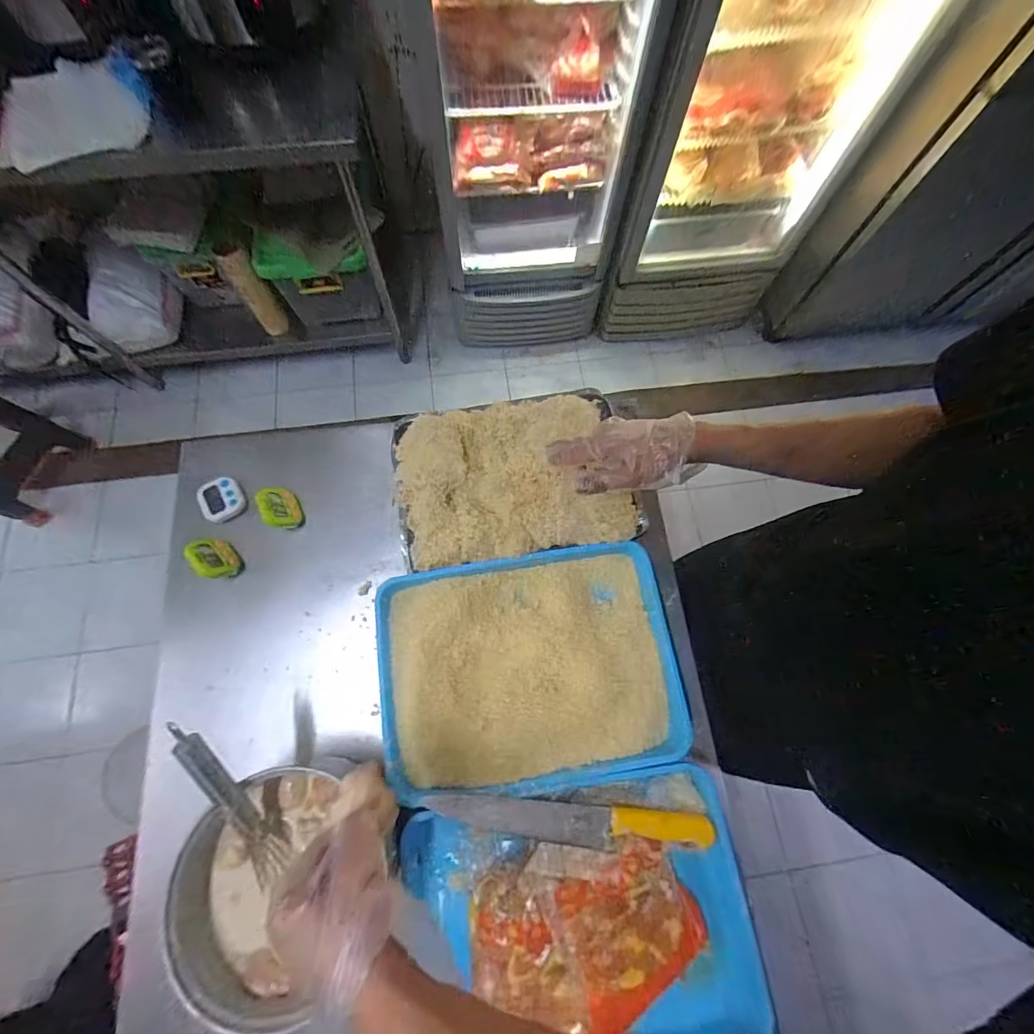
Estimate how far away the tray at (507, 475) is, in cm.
68.6
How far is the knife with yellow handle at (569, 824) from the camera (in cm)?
56.6
